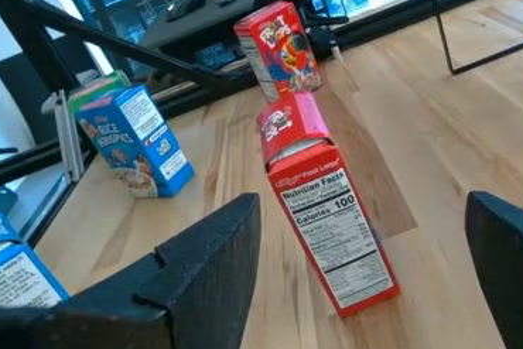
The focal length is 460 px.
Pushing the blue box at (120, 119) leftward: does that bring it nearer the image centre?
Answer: no
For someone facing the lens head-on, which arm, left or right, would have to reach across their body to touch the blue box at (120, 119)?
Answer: left
